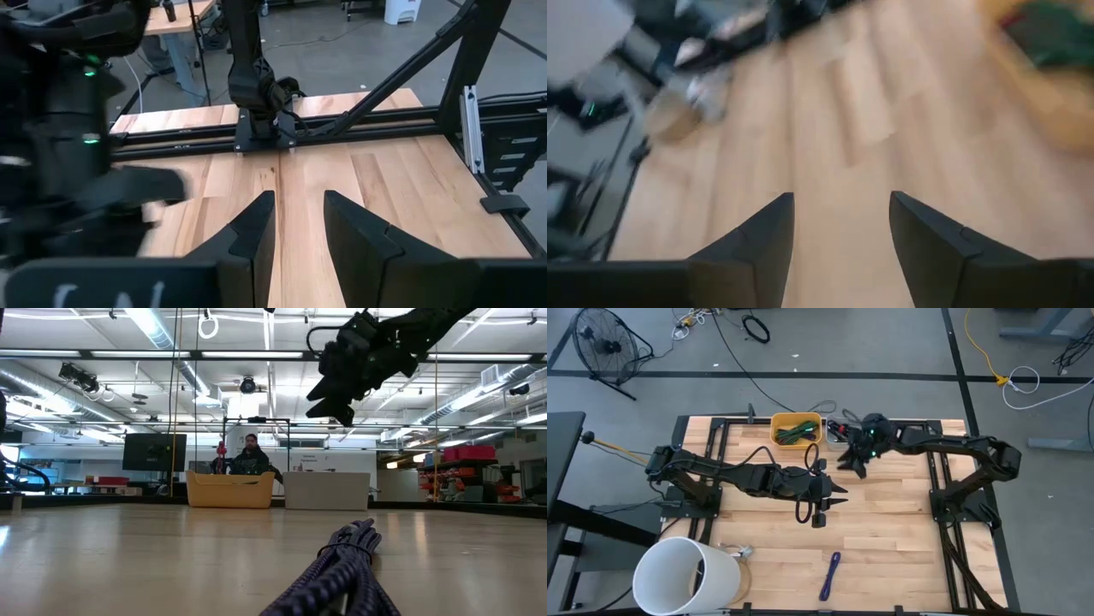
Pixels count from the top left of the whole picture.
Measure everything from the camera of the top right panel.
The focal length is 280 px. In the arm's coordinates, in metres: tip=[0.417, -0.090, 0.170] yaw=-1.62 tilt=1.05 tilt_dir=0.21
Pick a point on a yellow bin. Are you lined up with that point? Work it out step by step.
Yellow bin: at (1052, 77)
Going straight down, the gripper lands at: (914, 286)
Gap right in the image ≈ 0.173 m
Gap up in the image ≈ 0.178 m
Image right, in the arm's axes = (cos(yaw), sin(yaw)) = (cos(-1.62), sin(-1.62)) = (-0.049, -0.999)
Image up, in the arm's axes = (-sin(yaw), cos(yaw)) = (0.999, -0.049)
Move = gap right * image right + gap up * image up = 0.173 * (-0.049, -0.999) + 0.178 * (0.999, -0.049) = (0.169, -0.182) m
Goal = tip + move = (0.417, -0.090) + (0.169, -0.182) = (0.586, -0.272) m
Distance to move = sqrt(0.169^2 + (-0.182)^2) = 0.248 m
Lined up (within 0.02 m)? 0.248 >= 0.02, so no
